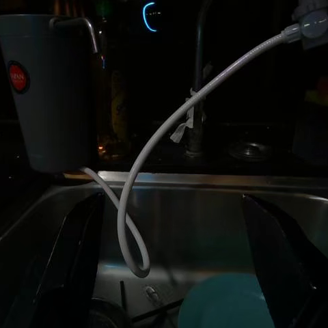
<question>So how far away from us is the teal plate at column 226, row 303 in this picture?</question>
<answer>17.7 inches</answer>
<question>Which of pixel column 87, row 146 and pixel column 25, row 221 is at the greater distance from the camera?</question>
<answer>Pixel column 87, row 146</answer>
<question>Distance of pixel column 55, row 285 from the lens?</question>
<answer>2.5 inches</answer>
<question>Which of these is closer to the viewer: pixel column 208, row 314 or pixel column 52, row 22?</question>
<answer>Pixel column 52, row 22</answer>
